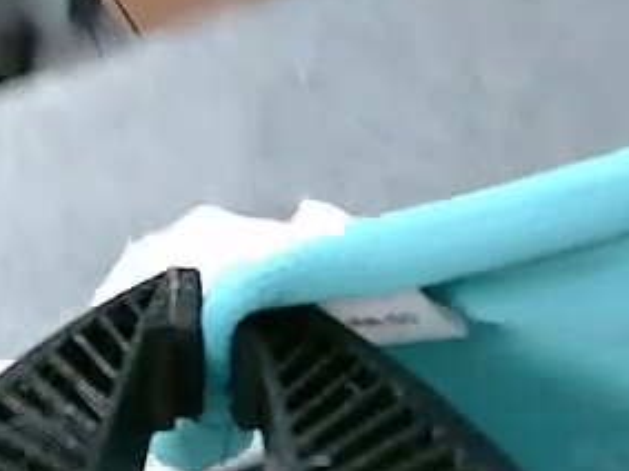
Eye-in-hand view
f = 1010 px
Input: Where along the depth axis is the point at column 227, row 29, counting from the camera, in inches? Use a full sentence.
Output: Seen from the camera, the point at column 227, row 29 lies at a depth of 23.3 inches.
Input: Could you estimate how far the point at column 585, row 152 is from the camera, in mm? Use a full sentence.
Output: In this image, the depth of the point at column 585, row 152 is roughly 440 millimeters.
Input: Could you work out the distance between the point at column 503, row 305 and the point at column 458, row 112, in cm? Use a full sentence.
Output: The point at column 503, row 305 and the point at column 458, row 112 are 36.0 centimeters apart.
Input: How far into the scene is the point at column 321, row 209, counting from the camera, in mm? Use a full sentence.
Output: Seen from the camera, the point at column 321, row 209 lies at a depth of 483 millimeters.
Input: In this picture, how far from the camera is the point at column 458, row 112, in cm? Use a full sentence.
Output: The camera is separated from the point at column 458, row 112 by 48.3 centimeters.
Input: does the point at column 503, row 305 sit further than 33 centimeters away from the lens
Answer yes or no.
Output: no
